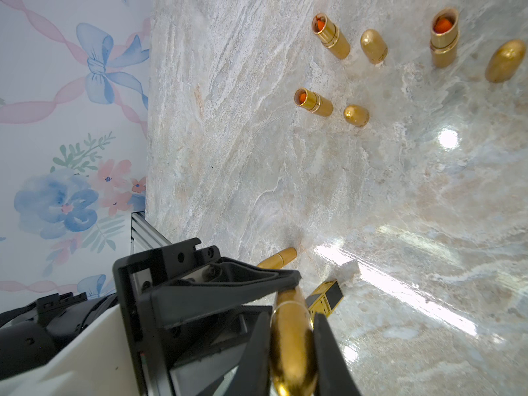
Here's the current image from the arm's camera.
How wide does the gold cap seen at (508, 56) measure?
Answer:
Approximately 0.8 inches
